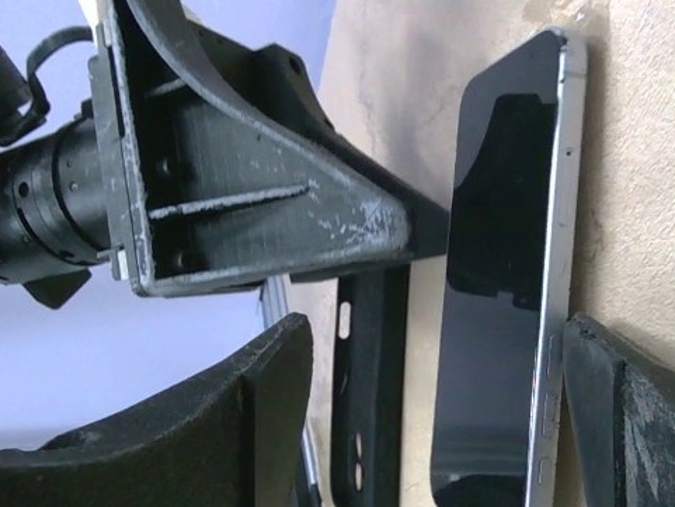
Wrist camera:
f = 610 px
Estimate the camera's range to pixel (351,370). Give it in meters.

0.330 m

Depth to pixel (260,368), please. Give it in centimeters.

10.9 cm

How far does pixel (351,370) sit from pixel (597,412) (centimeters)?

22.9 cm

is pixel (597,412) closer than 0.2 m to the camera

yes

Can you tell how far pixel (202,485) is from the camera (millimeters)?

85 mm

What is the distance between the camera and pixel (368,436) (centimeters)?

27.7 cm

